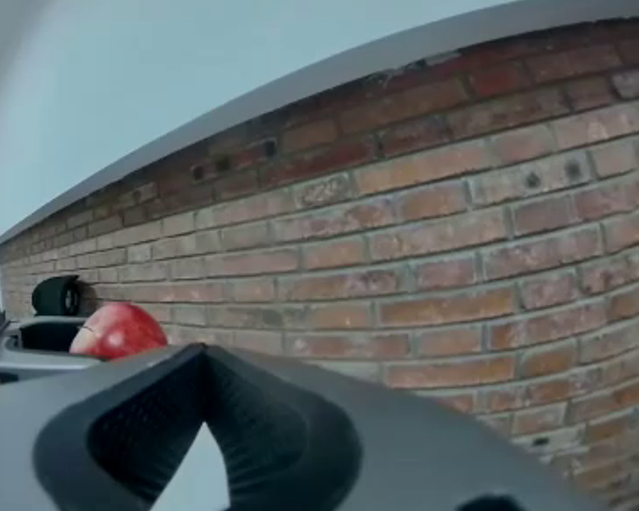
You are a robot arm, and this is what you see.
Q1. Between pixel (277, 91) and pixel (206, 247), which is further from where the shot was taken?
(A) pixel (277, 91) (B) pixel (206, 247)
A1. B

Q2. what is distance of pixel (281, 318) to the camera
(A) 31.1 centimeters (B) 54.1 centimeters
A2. B

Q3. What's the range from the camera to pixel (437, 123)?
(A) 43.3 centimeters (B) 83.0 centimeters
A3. A

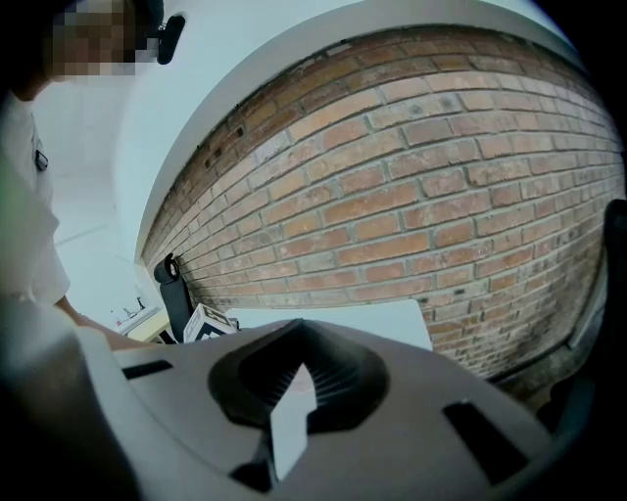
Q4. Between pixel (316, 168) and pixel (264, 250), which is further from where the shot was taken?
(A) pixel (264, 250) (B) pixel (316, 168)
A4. A

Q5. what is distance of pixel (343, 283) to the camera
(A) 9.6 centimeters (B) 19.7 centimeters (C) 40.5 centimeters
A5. C

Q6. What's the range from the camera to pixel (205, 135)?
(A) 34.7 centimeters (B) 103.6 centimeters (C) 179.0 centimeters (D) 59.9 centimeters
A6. A

